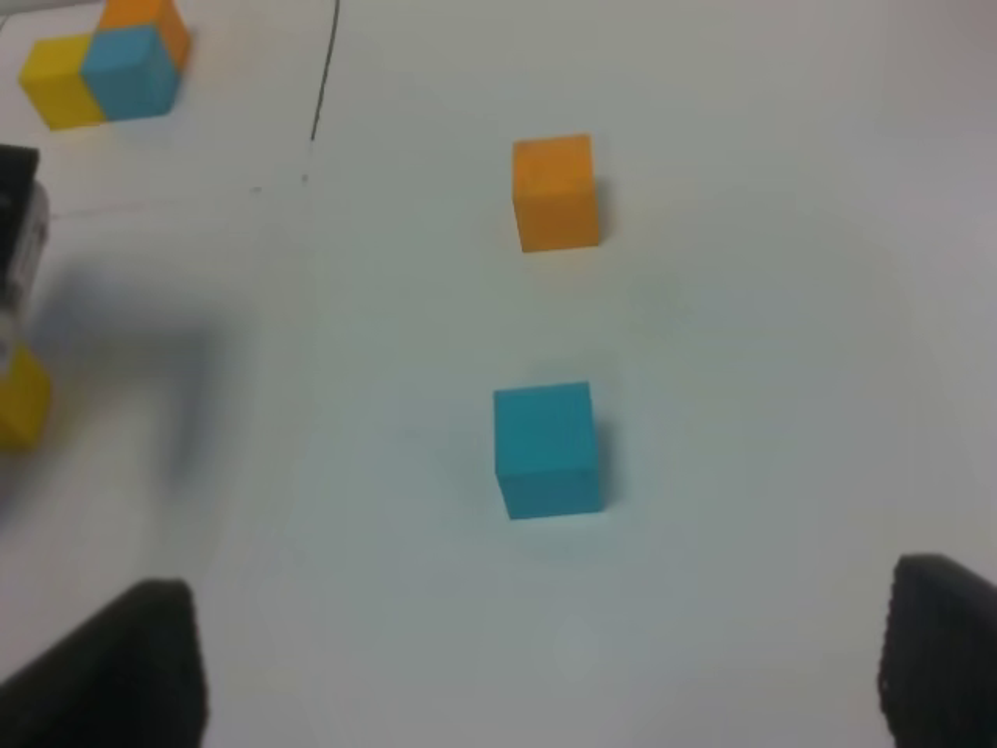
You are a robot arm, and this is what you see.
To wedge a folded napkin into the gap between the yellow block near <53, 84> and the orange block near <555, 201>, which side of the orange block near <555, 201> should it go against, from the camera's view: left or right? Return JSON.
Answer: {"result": "left"}
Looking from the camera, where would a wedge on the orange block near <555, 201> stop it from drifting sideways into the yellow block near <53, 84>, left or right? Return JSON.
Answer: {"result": "left"}
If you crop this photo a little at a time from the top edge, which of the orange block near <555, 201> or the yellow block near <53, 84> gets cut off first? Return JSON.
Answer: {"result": "the yellow block"}
